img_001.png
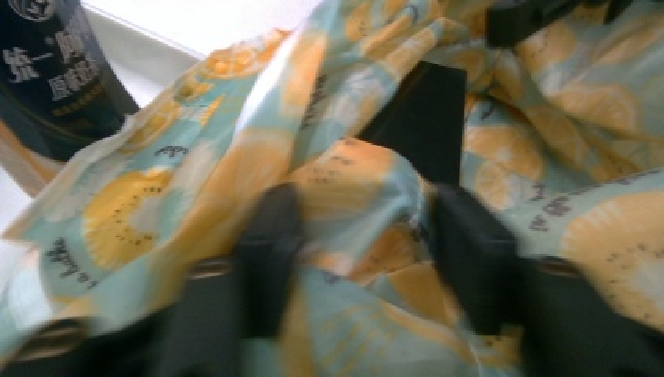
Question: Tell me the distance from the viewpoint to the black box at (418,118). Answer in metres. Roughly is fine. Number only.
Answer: 0.16

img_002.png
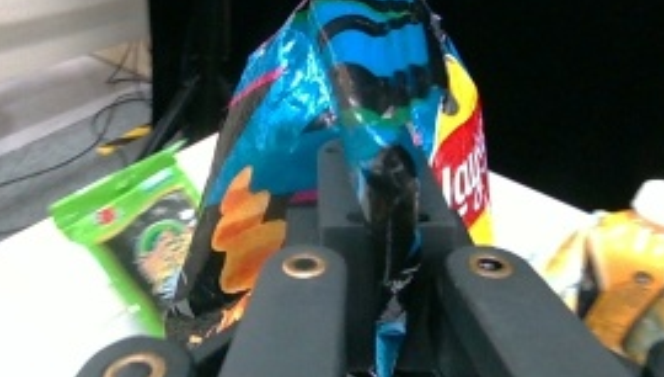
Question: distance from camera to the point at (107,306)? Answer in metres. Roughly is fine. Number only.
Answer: 0.40

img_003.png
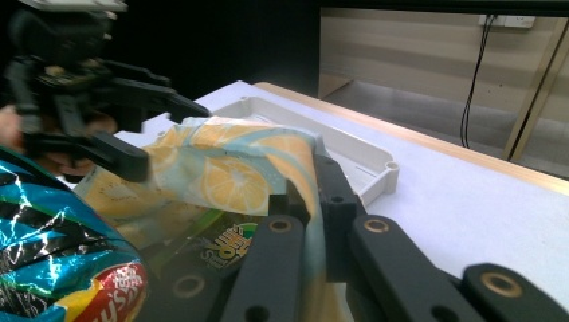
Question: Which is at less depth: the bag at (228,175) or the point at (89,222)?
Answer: point at (89,222)

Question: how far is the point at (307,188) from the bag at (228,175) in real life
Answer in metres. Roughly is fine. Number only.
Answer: 0.07

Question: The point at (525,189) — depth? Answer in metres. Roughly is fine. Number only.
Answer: 0.33

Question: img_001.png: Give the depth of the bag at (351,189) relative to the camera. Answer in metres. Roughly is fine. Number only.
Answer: 0.09

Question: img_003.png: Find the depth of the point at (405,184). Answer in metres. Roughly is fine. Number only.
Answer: 0.36

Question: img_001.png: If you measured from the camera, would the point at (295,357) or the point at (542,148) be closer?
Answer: point at (295,357)

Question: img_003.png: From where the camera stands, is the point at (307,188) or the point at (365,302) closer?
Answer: point at (365,302)

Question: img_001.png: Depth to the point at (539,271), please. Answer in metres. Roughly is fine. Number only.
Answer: 0.06

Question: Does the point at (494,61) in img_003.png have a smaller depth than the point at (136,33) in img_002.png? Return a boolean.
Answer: True

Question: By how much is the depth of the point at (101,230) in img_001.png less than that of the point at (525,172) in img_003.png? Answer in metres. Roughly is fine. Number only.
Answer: 0.26

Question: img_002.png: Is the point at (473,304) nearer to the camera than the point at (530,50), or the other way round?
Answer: point at (473,304)

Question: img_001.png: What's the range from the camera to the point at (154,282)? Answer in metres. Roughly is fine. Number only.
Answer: 0.08

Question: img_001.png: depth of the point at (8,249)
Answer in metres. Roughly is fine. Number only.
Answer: 0.16

